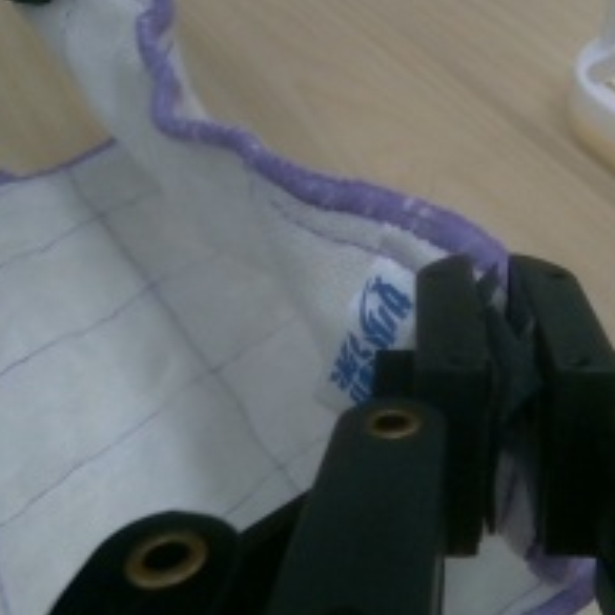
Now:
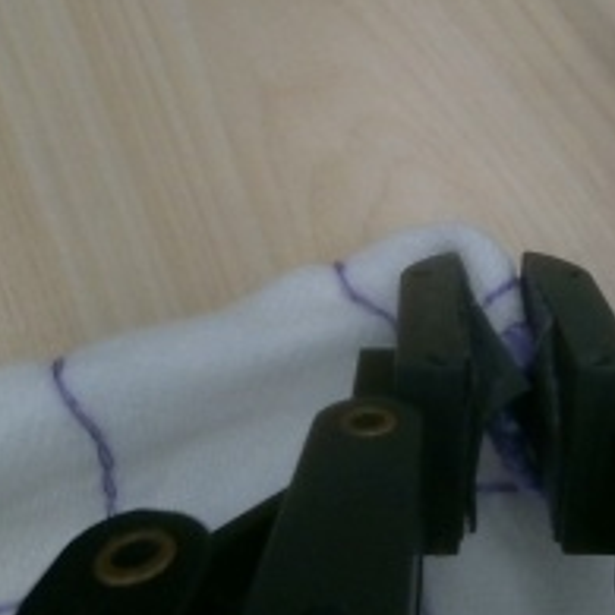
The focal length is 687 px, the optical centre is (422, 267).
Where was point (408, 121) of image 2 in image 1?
[436, 159]
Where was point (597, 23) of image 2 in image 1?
[515, 117]
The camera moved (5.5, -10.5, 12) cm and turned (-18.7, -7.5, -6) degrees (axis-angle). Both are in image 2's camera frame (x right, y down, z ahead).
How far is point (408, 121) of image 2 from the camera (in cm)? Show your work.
Match in image 1: (436, 159)
Lens distortion: small
Without the rotation = (436, 159) rotated by (18.7, 7.5, 6) degrees = (560, -88)
Parallax in y = -88 - 121 = -209 px
Pixels from centre = -88 - 267 = -355 px
Depth = (focal length * move down - pixels from centre * move ahead) / parallax = (687 * (-10.5) - (-355) * 12) / (-209) = (-7213.5 - (-4260)) / (-209) = -2953.5 / (-209) = 14.1 cm
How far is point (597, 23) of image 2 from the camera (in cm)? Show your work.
Match in image 1: (515, 117)
Lens distortion: small
Without the rotation = (515, 117) rotated by (18.7, 7.5, 6) degrees = (661, -137)
Parallax in y = -137 - 23 = -160 px
Pixels from centre = -137 - 267 = -404 px
Depth = (focal length * move down - pixels from centre * move ahead) / parallax = (687 * (-10.5) - (-404) * 12) / (-160) = (-7213.5 - (-4848)) / (-160) = -2365.5 / (-160) = 14.8 cm
